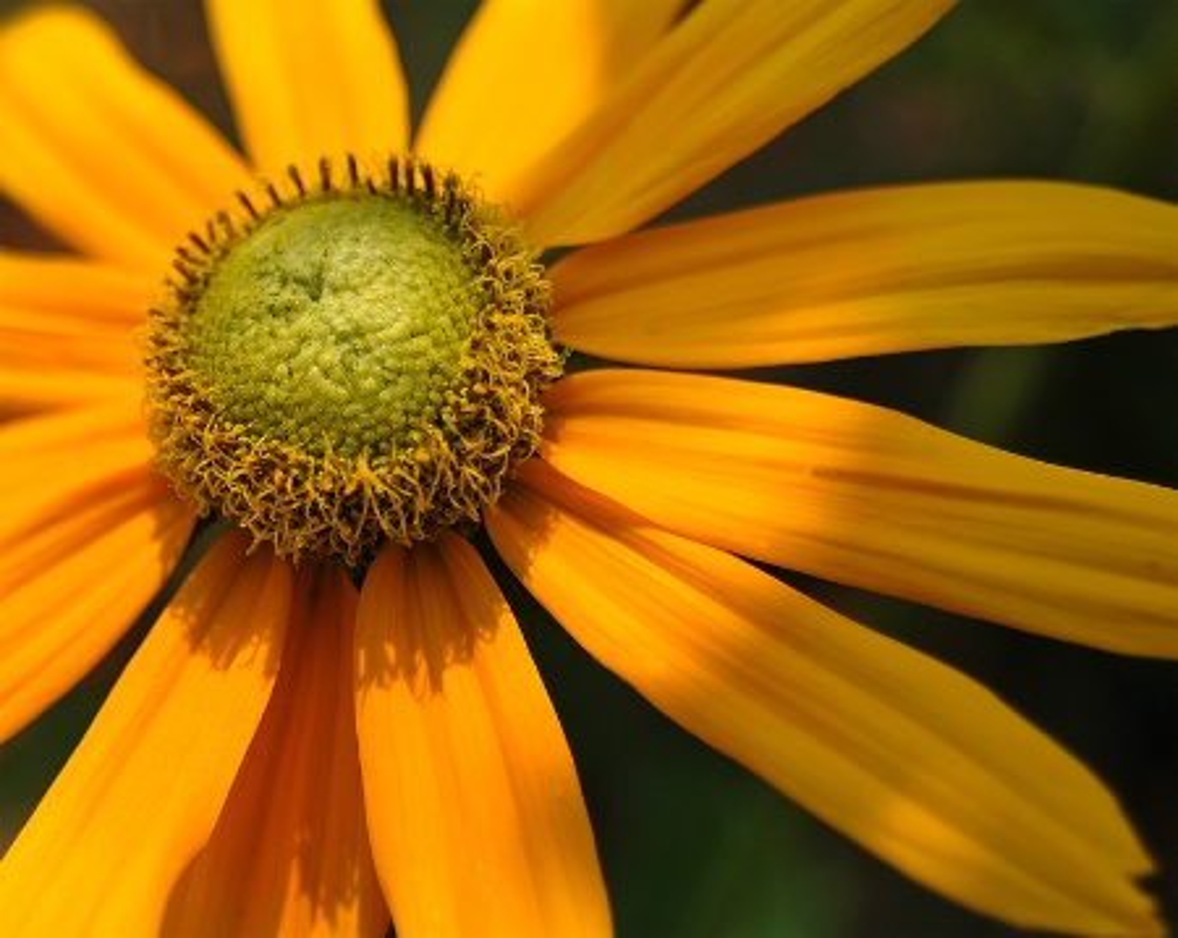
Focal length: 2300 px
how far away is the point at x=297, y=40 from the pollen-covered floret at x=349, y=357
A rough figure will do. 3 cm
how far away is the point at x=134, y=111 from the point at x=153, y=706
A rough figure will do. 4 cm
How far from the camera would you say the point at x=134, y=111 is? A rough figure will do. 13 cm
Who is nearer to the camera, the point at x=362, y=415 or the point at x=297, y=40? The point at x=362, y=415
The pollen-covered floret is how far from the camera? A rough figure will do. 11 cm
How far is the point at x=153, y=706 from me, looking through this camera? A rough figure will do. 11 cm
